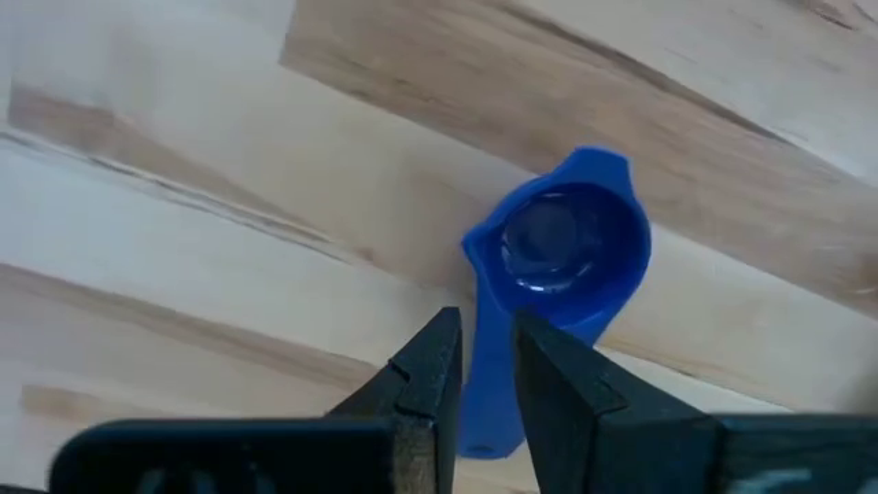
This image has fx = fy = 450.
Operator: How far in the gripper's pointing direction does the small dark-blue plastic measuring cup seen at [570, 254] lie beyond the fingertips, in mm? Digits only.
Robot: 49
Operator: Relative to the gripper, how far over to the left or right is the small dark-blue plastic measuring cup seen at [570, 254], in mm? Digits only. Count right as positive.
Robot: 32
